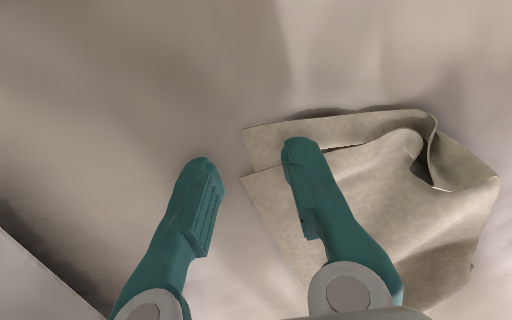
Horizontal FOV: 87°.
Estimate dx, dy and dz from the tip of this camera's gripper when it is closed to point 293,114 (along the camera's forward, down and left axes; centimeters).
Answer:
(1.0, -2.7, -2.1)

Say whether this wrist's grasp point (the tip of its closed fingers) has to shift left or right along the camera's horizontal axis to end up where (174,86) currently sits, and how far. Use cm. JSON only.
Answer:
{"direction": "left", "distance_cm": 3.5}

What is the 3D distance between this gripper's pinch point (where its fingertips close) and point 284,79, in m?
0.04

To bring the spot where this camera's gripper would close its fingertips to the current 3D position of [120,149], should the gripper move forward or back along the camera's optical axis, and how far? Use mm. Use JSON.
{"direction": "forward", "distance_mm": 19}

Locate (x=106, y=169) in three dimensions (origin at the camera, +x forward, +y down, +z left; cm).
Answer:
(14.9, 0.5, 8.3)

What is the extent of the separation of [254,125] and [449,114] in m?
0.10

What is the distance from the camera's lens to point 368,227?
173mm

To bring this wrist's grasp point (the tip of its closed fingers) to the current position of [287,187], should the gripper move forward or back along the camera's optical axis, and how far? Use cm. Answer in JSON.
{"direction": "forward", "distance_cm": 3.3}

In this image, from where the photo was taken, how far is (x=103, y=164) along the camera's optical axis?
147 mm

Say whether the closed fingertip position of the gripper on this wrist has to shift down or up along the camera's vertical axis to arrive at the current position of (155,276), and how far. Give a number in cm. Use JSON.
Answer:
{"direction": "down", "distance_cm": 3.0}

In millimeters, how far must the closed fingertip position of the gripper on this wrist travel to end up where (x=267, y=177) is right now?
31

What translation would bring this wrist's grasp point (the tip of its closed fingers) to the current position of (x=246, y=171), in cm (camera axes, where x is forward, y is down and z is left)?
(2.9, 0.3, 0.3)

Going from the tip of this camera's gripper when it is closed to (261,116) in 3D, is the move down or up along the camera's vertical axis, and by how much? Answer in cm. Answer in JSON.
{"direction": "up", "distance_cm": 2.6}

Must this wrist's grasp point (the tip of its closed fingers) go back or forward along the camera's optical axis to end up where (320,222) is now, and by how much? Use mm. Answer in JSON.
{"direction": "back", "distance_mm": 41}

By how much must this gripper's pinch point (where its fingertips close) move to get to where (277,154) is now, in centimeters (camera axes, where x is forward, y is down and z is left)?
(2.1, -0.7, -1.4)

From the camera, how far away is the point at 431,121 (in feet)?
0.41

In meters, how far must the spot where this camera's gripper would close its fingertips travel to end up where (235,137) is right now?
0.02

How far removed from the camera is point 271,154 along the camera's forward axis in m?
0.14

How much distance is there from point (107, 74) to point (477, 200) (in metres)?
0.18

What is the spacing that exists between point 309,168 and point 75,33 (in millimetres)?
109
